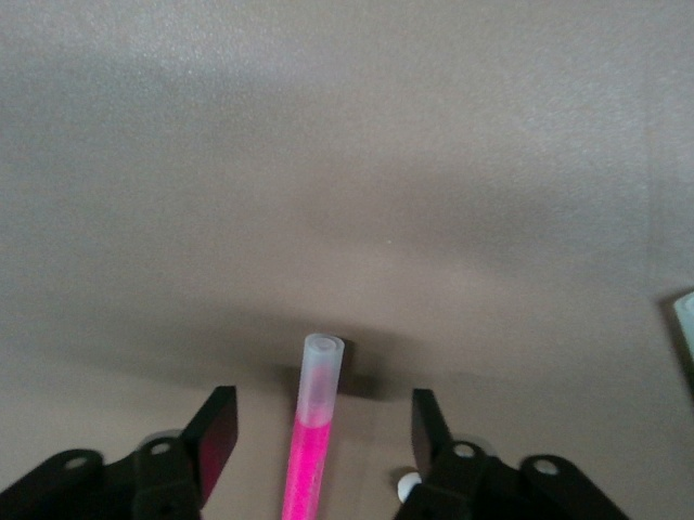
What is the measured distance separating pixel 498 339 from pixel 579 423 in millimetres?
52

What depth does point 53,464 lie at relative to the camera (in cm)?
10.3

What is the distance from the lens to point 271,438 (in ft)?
0.61

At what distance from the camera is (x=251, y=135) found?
144mm

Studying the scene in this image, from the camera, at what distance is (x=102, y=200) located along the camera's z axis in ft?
0.51

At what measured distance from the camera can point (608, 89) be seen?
13.0 cm

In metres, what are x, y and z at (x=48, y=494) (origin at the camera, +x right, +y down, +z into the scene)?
(-0.067, 0.051, 0.093)

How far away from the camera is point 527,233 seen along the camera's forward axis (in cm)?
14.7

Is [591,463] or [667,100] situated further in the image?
[591,463]

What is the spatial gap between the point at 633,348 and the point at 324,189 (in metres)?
0.13

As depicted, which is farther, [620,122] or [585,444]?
[585,444]

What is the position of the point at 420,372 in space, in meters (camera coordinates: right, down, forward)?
(0.028, 0.043, 0.169)

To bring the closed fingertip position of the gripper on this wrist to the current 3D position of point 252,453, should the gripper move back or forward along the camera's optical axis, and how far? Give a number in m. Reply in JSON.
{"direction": "forward", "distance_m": 0.026}

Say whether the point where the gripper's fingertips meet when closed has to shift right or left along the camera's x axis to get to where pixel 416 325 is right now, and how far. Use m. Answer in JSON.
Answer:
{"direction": "right", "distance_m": 0.036}

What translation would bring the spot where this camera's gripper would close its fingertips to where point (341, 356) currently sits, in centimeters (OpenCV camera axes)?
(0.7, -2.6, 0.3)

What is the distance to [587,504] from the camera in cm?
9.1

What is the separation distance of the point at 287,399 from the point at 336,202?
0.288ft

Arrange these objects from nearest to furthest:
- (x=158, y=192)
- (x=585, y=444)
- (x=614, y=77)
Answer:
(x=614, y=77)
(x=158, y=192)
(x=585, y=444)

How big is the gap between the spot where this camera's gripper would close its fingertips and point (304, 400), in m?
0.01

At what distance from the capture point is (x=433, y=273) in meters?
0.15

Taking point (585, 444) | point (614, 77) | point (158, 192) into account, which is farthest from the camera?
point (585, 444)

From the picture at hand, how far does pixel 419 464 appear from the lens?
0.461ft

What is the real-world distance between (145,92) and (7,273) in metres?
0.10

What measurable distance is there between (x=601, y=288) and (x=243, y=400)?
0.15 meters

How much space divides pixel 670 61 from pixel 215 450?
0.18 metres

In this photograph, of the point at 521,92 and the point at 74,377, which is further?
the point at 74,377

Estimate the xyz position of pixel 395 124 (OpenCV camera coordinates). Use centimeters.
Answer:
(1.5, -4.7, 13.9)
